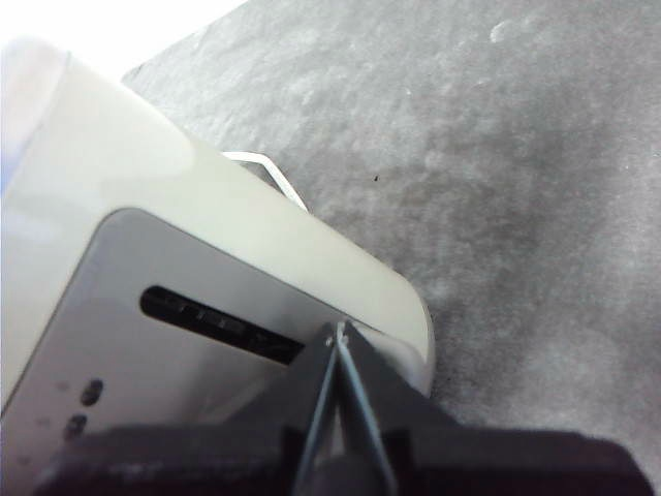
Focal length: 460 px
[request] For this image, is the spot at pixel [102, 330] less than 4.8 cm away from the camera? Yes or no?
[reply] No
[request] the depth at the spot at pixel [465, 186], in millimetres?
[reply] 226 mm
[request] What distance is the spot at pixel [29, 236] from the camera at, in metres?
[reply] 0.091 m
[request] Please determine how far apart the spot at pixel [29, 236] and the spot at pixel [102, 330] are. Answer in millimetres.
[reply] 24 mm
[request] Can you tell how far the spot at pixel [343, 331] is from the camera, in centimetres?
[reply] 12.5 cm
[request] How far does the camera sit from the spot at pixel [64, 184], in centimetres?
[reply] 9.6 cm
